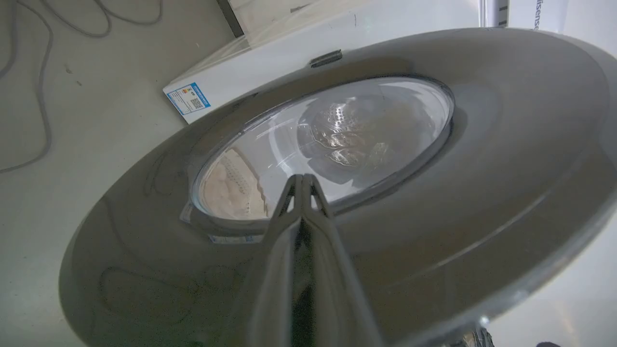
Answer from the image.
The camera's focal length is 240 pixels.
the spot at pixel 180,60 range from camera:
68.6 centimeters
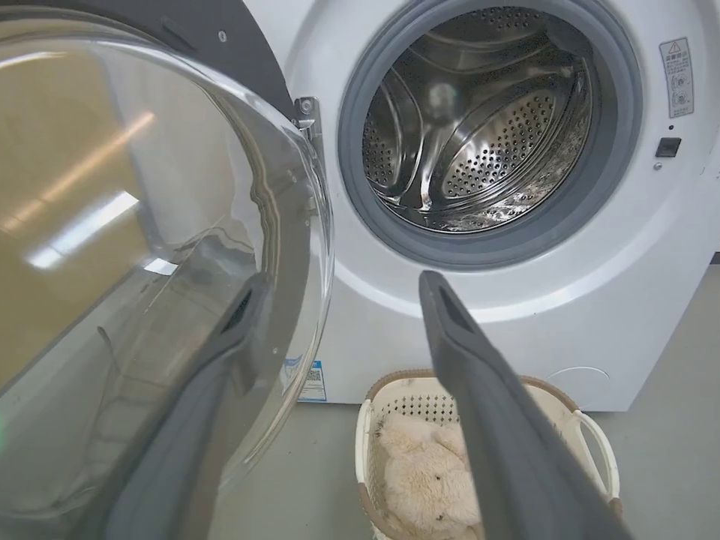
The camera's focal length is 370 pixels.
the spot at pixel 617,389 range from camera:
60.2 centimeters
